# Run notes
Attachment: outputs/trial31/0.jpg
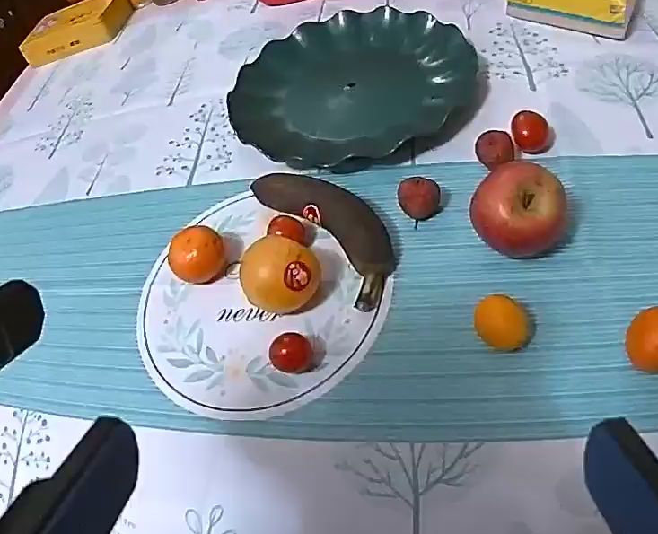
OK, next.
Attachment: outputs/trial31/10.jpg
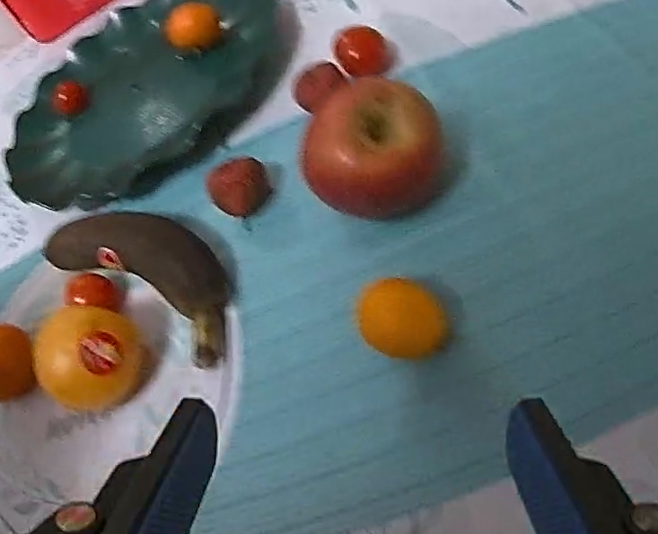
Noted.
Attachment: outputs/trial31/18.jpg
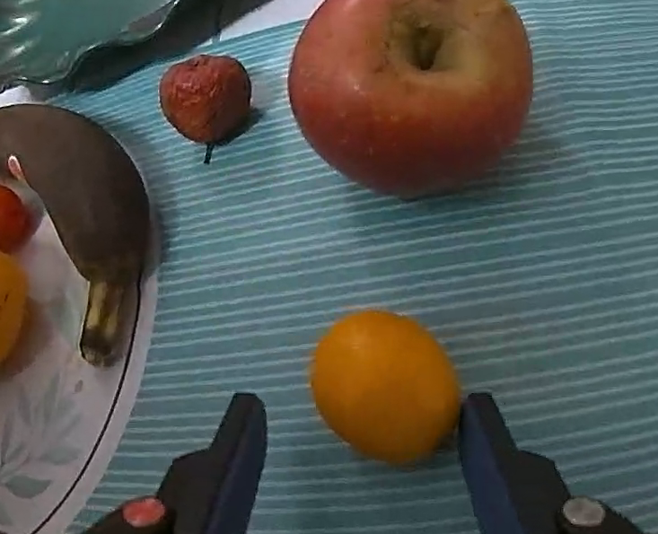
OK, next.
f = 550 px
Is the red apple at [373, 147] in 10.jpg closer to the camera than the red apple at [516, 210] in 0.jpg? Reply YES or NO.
YES.
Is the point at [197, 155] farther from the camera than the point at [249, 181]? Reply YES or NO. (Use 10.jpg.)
YES.
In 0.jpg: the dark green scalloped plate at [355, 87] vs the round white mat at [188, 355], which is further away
dark green scalloped plate
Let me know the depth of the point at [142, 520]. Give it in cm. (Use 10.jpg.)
7.7
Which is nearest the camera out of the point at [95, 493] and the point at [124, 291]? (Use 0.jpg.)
point at [95, 493]
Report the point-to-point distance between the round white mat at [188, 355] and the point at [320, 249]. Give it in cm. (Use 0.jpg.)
12.7
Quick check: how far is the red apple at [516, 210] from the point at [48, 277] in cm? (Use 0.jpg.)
41.9
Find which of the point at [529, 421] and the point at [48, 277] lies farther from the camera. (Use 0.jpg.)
point at [48, 277]
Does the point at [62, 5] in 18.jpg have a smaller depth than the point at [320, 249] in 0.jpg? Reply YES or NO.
YES.
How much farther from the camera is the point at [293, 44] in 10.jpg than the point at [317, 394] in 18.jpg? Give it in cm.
24.3
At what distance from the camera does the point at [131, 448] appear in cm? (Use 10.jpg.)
24.6
